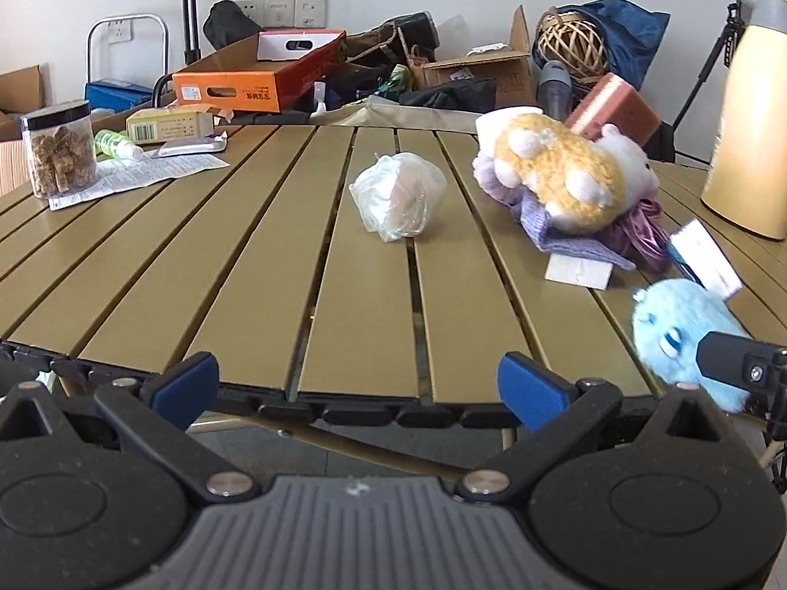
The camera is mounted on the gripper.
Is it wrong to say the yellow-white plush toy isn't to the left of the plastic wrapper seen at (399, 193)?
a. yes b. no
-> b
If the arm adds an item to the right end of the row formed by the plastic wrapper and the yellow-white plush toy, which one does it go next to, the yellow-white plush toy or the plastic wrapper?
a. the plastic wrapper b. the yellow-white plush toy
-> b
